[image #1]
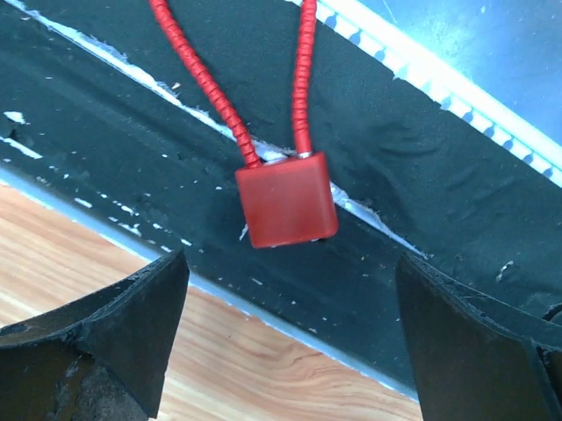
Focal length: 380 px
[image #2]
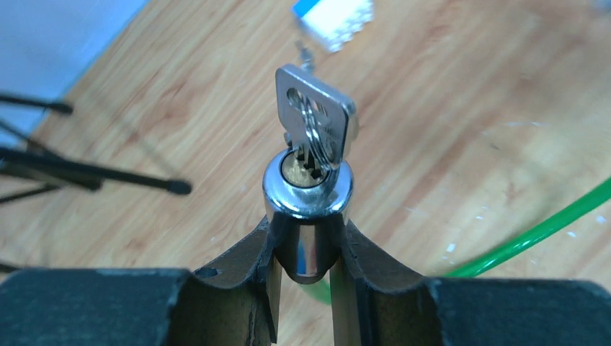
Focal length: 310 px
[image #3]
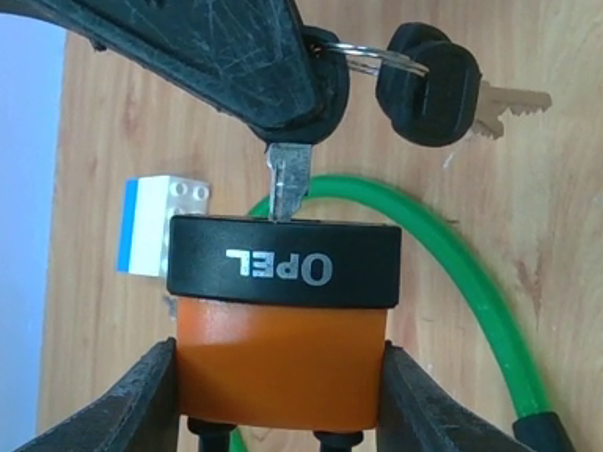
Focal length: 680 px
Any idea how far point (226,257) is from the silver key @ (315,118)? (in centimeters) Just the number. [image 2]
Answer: 4.6
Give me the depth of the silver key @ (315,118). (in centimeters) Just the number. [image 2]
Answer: 7.2
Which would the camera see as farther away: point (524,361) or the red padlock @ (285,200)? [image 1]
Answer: red padlock @ (285,200)
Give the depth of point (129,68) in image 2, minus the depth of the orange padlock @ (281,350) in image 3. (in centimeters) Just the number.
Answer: 28.7
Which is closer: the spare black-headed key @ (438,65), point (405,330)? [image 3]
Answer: spare black-headed key @ (438,65)
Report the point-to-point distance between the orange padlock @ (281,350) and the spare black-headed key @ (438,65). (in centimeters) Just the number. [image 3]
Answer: 6.5
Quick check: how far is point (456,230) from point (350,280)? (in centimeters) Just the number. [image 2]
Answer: 24.8
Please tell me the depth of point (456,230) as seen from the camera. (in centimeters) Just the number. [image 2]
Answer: 29.0
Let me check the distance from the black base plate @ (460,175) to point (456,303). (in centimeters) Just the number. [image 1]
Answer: 7.9
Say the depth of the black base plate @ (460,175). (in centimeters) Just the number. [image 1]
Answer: 15.4
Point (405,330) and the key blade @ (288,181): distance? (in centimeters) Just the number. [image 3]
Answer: 18.7
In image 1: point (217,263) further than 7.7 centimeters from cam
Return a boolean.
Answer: true
